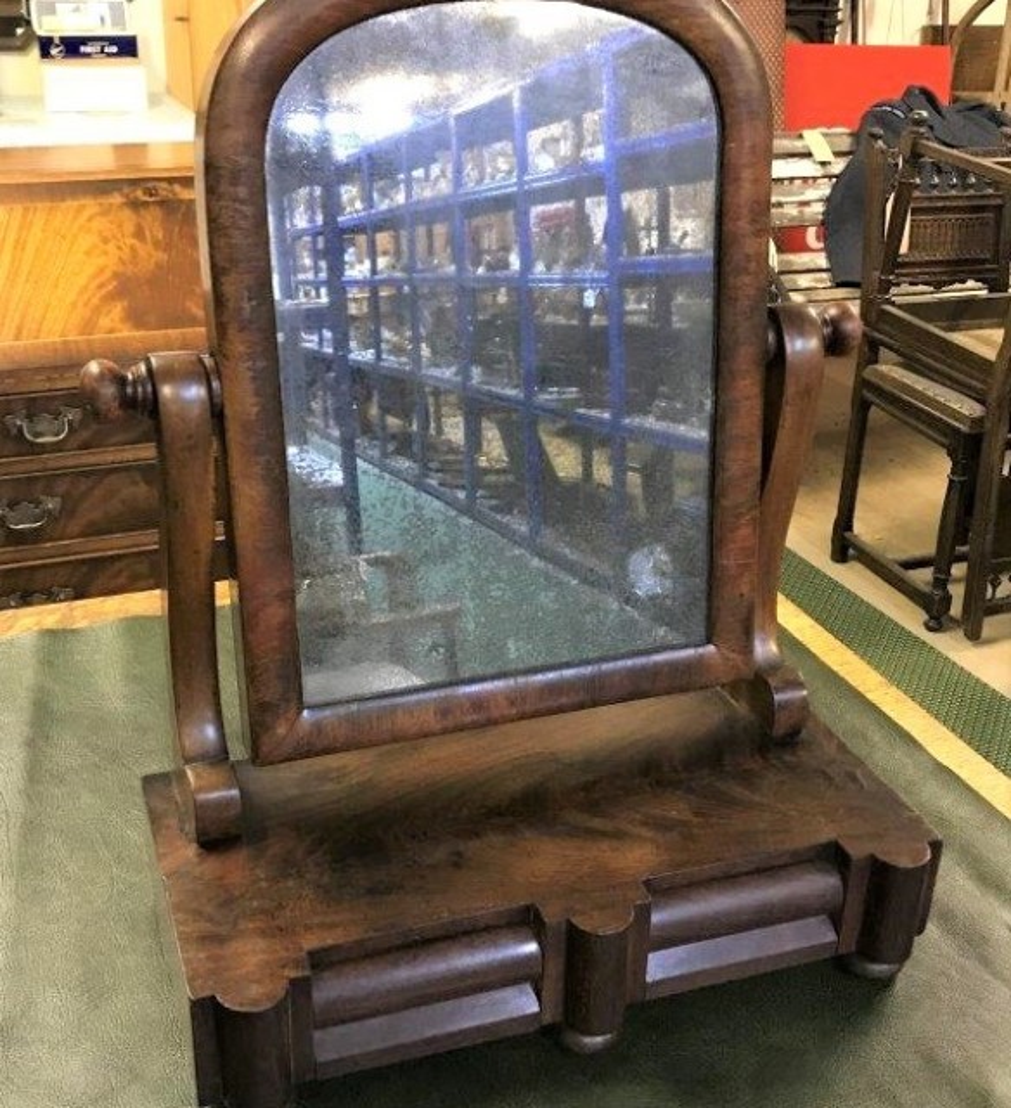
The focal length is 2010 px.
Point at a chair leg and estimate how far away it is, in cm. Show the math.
Location: (984, 523)
Opposite edges: (970, 641), (999, 405)
Span in the image = √((999 - 970)² + (641 - 405)²) = 238 px
Physical span ≈ 42.0 cm
Depth = focal length × physical span / span in the image = 2010 × 42.0 / 238 = 354.7 cm
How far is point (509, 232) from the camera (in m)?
2.137
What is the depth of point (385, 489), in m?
2.173
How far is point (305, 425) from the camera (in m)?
2.118
